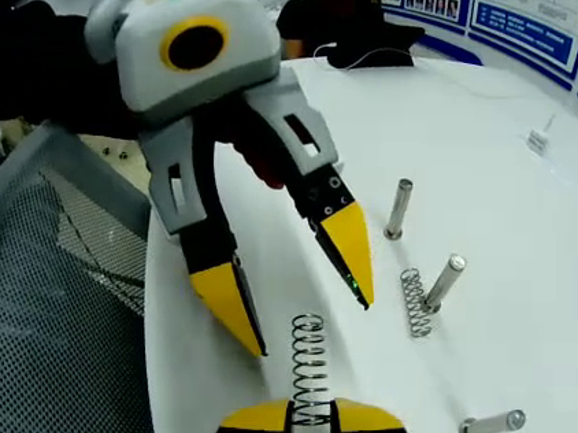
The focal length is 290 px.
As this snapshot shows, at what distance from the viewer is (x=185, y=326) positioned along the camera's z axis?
7.83 inches

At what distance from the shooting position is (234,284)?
122mm

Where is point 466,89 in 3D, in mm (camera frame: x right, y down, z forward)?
(394, -314, 535)

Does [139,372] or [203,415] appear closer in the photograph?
[203,415]

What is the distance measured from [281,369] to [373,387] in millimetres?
62

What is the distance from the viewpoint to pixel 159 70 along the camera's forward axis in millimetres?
102

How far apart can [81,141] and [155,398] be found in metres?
0.257

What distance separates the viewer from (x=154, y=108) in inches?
4.80

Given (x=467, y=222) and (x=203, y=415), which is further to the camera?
(x=467, y=222)

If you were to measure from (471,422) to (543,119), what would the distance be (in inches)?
27.89

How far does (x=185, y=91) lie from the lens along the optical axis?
12.1cm

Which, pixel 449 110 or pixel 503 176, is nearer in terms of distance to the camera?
pixel 503 176

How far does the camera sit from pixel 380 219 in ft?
0.846

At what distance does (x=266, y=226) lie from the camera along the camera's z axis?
263 mm

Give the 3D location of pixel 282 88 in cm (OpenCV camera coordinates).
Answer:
(-0.4, -6.8, 14.2)

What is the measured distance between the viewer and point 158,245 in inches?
10.26

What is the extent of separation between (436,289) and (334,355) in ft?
0.272
